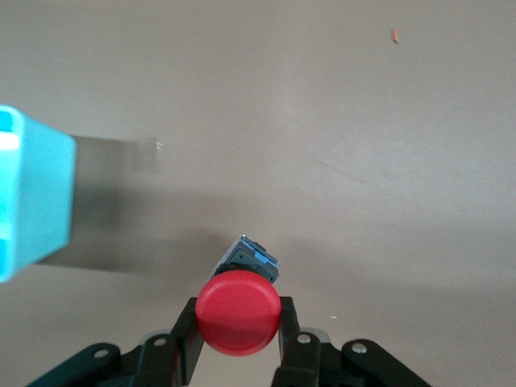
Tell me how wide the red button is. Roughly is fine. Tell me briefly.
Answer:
4cm wide.
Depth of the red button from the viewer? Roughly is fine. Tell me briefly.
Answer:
13cm.
